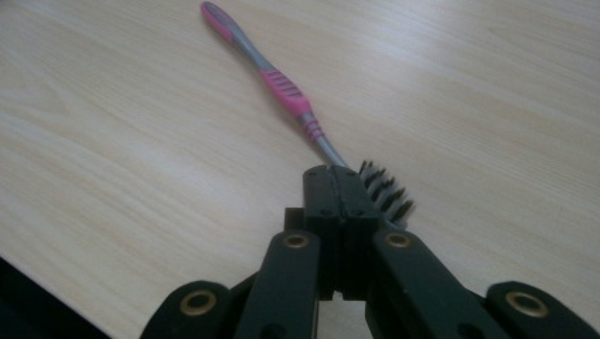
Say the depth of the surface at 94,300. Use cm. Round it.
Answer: I'd say 11 cm.
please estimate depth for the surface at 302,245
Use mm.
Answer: Roughly 70 mm.
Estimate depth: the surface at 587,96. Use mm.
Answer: The depth is 175 mm.
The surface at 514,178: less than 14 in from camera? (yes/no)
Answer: Yes
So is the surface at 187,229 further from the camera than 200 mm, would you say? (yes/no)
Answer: No
